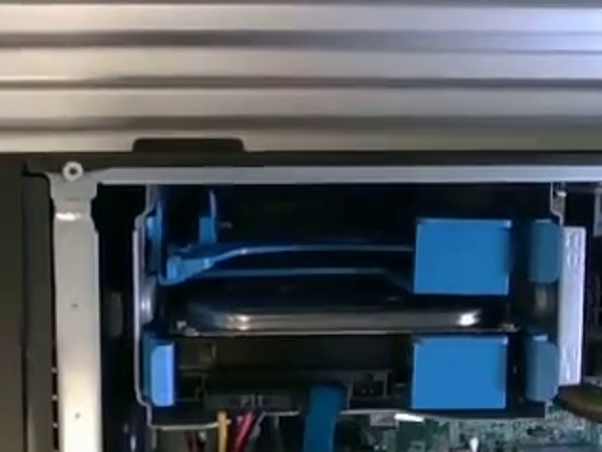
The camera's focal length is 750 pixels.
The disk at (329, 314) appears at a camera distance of twenty-two centimetres.
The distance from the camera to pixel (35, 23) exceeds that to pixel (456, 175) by fifteen centimetres.
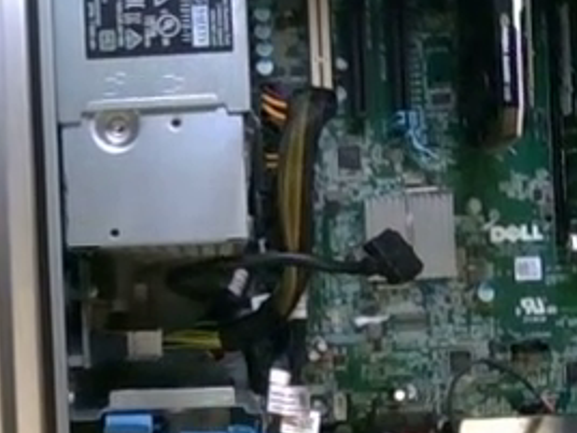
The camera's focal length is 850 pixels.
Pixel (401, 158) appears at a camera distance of forty-five centimetres.
